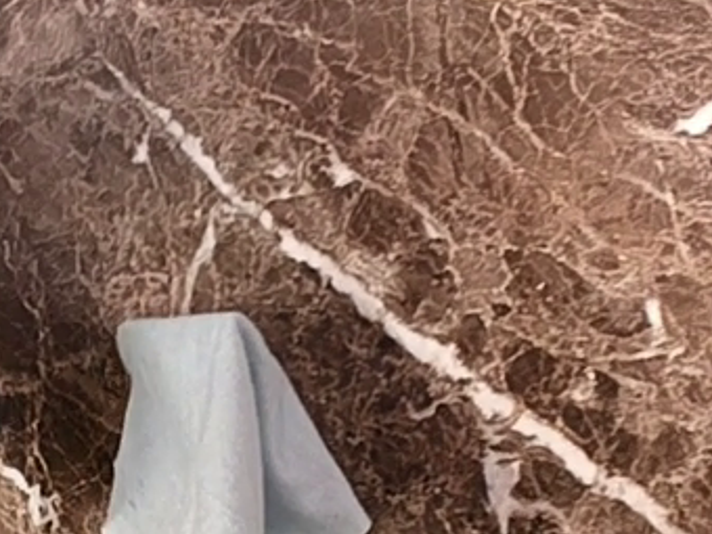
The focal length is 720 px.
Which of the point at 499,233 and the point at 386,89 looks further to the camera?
the point at 386,89

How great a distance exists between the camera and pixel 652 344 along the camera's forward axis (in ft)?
0.546

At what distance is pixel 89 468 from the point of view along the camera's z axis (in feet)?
0.641

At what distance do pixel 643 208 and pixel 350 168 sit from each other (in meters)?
0.082

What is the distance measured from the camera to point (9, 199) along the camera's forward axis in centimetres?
24.1

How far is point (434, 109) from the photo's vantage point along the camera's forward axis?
204 millimetres

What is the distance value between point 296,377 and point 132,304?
59 millimetres

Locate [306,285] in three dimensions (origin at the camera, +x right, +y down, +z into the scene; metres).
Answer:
(-0.014, 0.005, 0.197)

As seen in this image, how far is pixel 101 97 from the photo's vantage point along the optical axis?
245 mm

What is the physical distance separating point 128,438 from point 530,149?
0.138 meters

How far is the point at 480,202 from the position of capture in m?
0.191

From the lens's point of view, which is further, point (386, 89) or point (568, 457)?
point (386, 89)

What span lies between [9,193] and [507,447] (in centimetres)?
19.4

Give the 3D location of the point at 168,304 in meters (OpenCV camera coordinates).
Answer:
(-0.055, 0.011, 0.207)

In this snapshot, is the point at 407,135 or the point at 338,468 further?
the point at 407,135

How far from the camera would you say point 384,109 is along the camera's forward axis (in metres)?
0.209

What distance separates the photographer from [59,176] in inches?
9.33

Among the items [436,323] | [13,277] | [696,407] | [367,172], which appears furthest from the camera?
[13,277]

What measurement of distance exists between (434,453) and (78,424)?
10.7 cm

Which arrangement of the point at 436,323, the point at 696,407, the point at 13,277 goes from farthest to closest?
1. the point at 13,277
2. the point at 436,323
3. the point at 696,407

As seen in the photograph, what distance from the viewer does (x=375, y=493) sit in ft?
0.566

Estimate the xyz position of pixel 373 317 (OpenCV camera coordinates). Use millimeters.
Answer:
(5, 13, 188)

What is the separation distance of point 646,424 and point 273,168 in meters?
0.126
